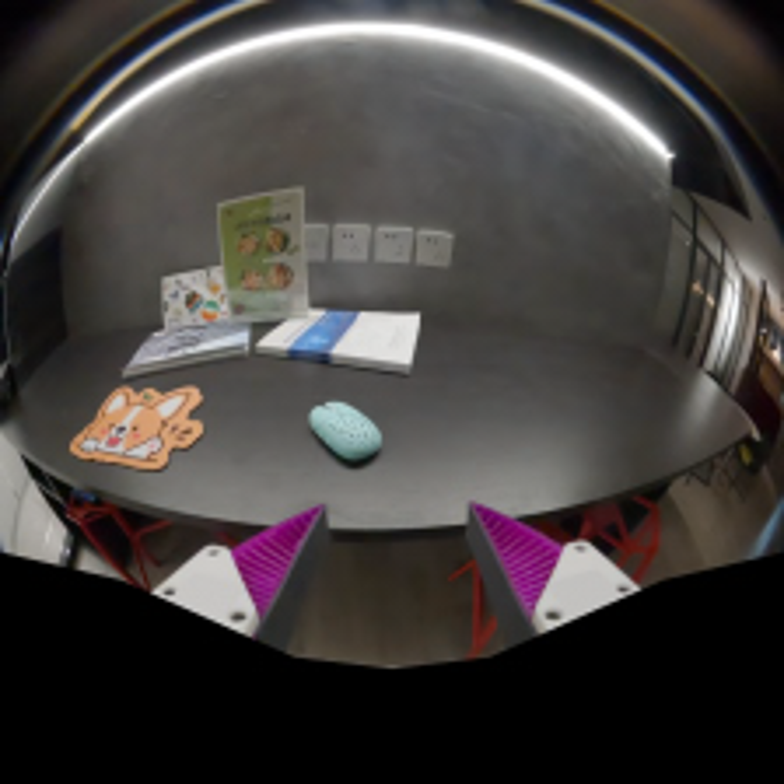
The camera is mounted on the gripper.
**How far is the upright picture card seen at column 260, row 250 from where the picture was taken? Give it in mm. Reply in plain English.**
The range from the camera to the upright picture card seen at column 260, row 250 is 592 millimetres.

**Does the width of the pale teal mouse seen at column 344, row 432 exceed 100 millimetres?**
No.

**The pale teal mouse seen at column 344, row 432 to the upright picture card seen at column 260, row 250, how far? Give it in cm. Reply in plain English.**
The pale teal mouse seen at column 344, row 432 and the upright picture card seen at column 260, row 250 are 50.4 centimetres apart.

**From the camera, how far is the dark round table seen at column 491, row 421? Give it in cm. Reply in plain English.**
The z-distance from the camera to the dark round table seen at column 491, row 421 is 42.4 centimetres.

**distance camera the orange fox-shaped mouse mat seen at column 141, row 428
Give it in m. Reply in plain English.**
The orange fox-shaped mouse mat seen at column 141, row 428 lies at roughly 0.332 metres from the camera.

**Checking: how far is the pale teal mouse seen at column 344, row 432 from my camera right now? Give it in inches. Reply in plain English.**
The pale teal mouse seen at column 344, row 432 appears at a camera distance of 13.4 inches.

